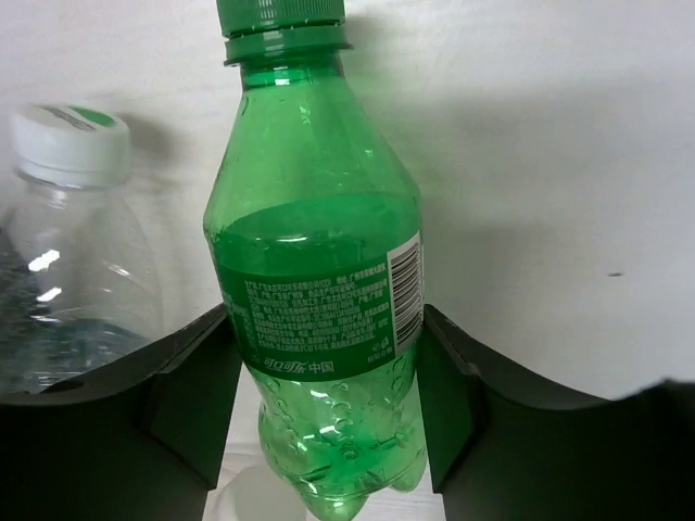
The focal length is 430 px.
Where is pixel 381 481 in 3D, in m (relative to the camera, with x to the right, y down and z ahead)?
(0.011, 0.068, 0.133)

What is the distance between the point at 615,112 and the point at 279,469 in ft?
0.521

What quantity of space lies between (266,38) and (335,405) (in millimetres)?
93

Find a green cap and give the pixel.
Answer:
(282, 15)

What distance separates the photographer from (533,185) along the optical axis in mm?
151

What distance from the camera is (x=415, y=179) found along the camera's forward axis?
0.517ft

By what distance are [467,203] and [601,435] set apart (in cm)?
12.1

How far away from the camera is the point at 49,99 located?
0.552 ft

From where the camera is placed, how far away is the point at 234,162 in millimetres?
102

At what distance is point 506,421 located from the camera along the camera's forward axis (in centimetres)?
6.4

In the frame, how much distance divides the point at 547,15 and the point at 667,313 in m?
0.119

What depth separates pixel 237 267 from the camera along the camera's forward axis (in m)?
0.101

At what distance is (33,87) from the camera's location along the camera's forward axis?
167mm

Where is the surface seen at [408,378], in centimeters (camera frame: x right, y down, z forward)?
(1.8, 3.3, 12.6)

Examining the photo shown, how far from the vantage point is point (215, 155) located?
0.548 feet

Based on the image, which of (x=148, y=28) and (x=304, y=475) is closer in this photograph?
(x=304, y=475)

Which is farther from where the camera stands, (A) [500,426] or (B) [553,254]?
(B) [553,254]

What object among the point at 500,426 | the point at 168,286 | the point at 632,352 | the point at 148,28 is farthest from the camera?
the point at 168,286
